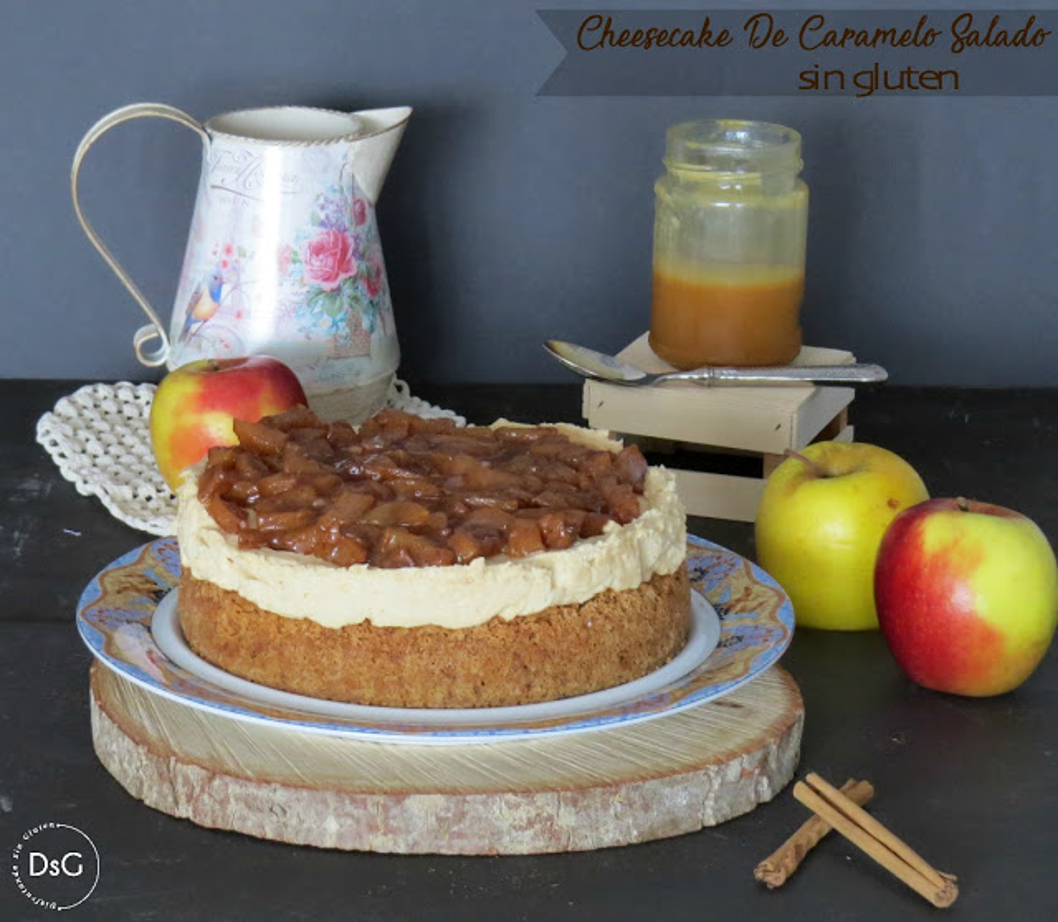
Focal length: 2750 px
the ceramic pitcher at x=280, y=248 how wide
In m, please. Just the number. 0.15
Can u tell how long the glass jar of caramel at x=729, y=247 is
In m, please. Just the number. 0.11
How far should the jaws open to grab the glass jar of caramel at x=729, y=247, in m? Just the number. 0.07
From the camera's point of view, which is nearer: the glass jar of caramel at x=729, y=247 or the blue patterned plate at x=247, y=701? blue patterned plate
In terms of distance to the camera, which is greater: the ceramic pitcher at x=280, y=248 or the cheesecake crust at x=445, y=655? ceramic pitcher
Give an estimate of the overall length of the blue patterned plate at x=247, y=701. In m, please. Just the number. 0.26
If you measured the white crocheted doily at x=126, y=451 with a tape, what would you get along its longest side, in m? Just the number. 0.19
Whats the length of the cheesecake crust at x=445, y=655
In m, please. Just the number. 0.18
